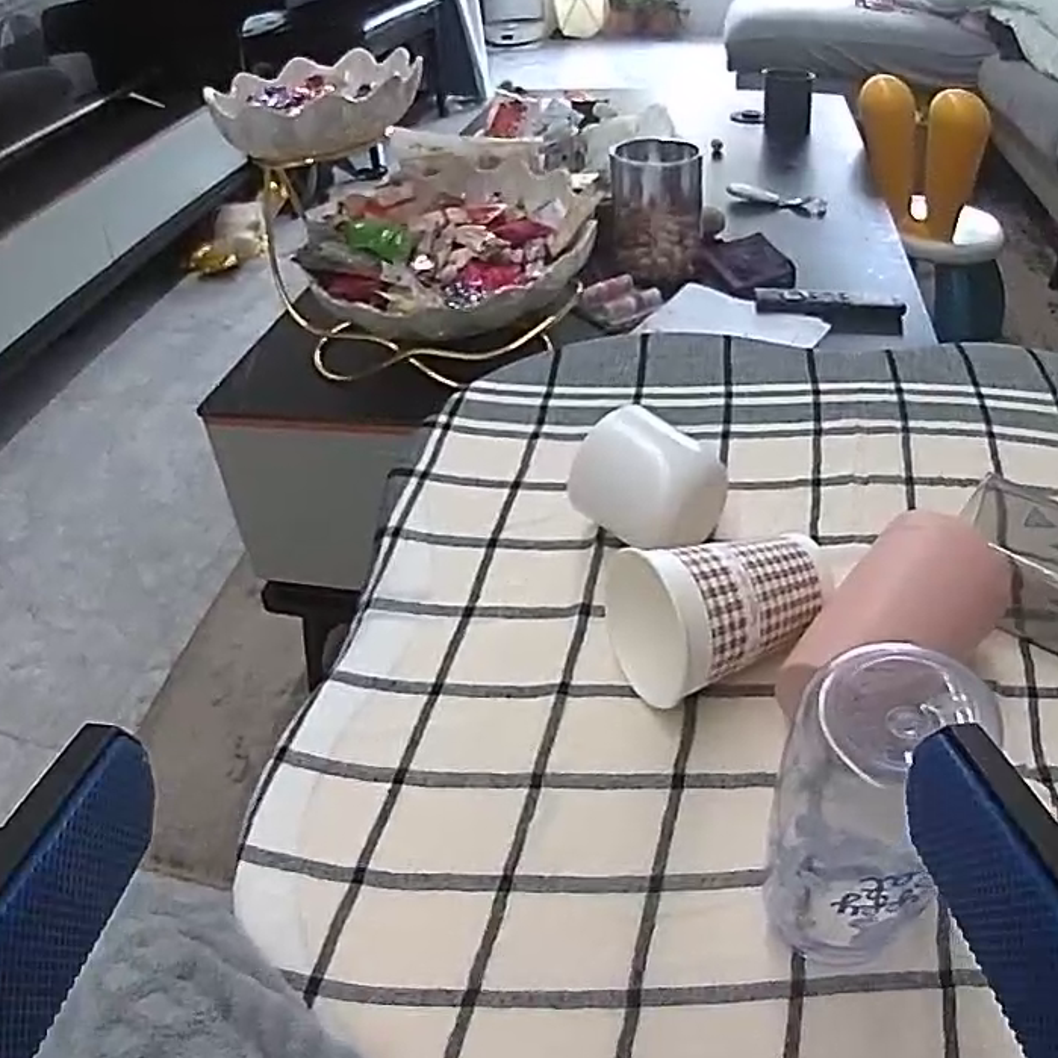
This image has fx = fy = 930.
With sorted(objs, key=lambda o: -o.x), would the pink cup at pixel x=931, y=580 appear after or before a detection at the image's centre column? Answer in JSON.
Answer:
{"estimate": "before"}
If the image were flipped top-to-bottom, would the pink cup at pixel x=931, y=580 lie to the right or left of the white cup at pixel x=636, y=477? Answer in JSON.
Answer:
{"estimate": "right"}
